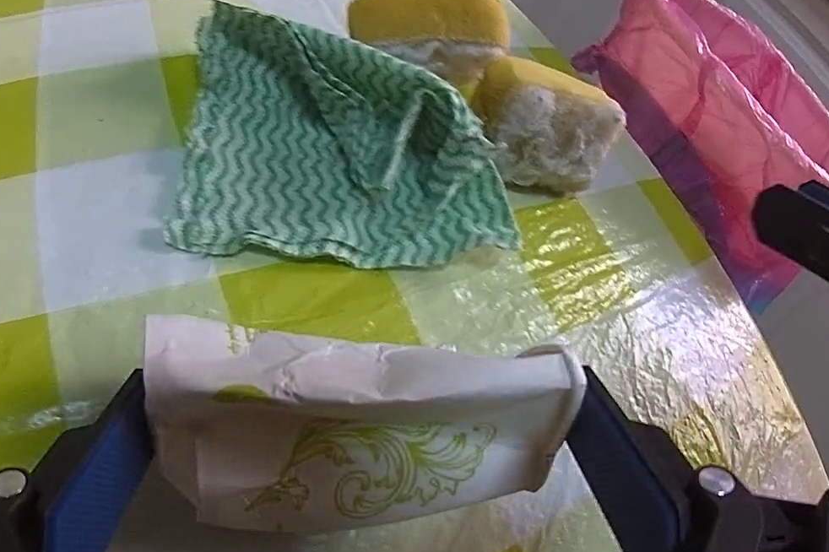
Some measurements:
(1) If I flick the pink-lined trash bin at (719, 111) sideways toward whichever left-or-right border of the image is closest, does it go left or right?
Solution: Right.
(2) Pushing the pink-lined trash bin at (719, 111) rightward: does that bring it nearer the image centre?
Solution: No.
